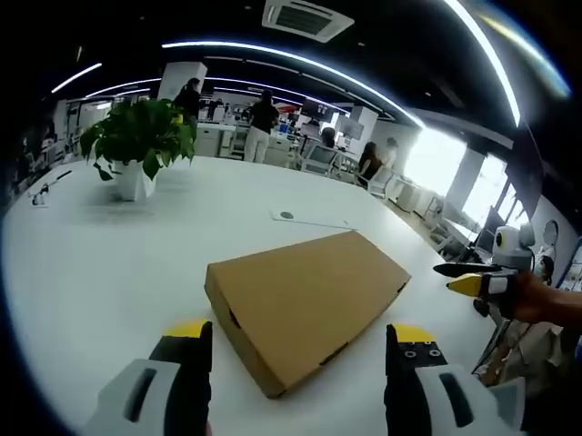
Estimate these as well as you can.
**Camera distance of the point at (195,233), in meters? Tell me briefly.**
Looks like 0.37 metres.

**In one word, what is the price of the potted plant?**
Unknown

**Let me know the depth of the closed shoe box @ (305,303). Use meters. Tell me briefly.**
Close to 0.20 metres.

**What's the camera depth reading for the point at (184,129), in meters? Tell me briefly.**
Depth: 0.37 metres.

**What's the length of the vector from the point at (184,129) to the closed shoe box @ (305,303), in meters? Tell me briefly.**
Close to 0.49 metres.

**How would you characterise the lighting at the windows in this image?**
The windows appear overexposed, with bright light washing out the view outside.

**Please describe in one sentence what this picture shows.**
The picture shows a closed brown cardboard box and a leafy potted plant on a large white table in an office, with gripper jaws in the foreground and several people in the background.

